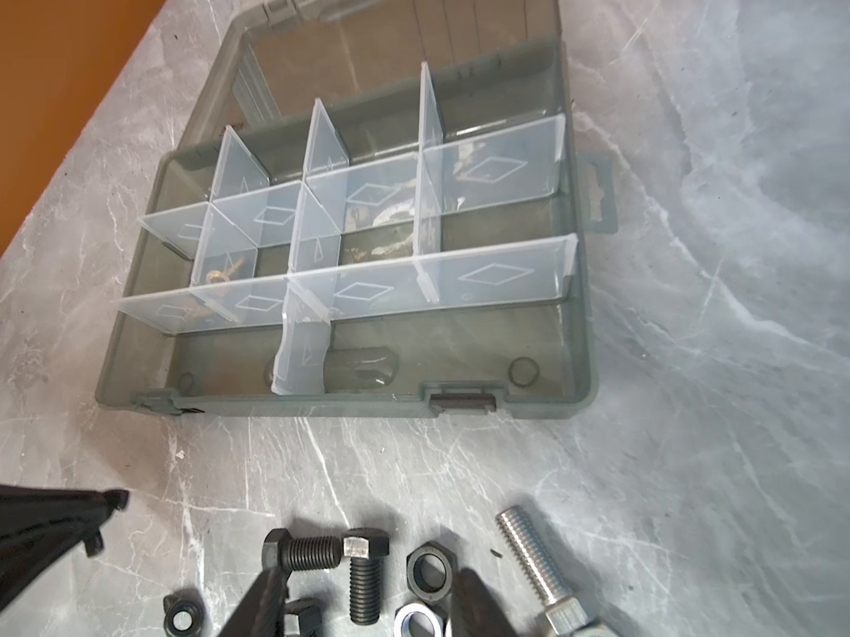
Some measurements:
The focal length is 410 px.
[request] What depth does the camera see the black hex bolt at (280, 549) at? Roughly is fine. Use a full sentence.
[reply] The z-distance from the camera to the black hex bolt at (280, 549) is 22 centimeters.
